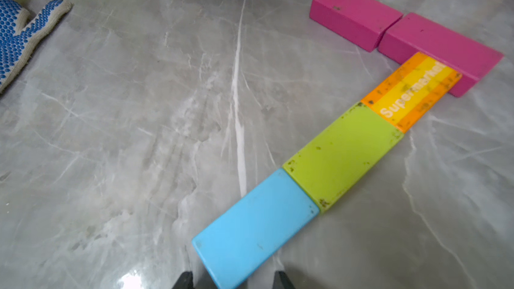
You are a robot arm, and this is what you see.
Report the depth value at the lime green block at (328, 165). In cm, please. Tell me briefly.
Looks like 10.5 cm.

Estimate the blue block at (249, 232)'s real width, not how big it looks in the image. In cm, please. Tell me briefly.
Roughly 2.7 cm.

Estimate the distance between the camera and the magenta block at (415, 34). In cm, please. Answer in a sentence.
I'd say 13.6 cm.

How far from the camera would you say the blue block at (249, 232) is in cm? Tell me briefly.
9.6 cm, roughly.

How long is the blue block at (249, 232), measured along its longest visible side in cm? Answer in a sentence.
I make the blue block at (249, 232) about 5.7 cm.

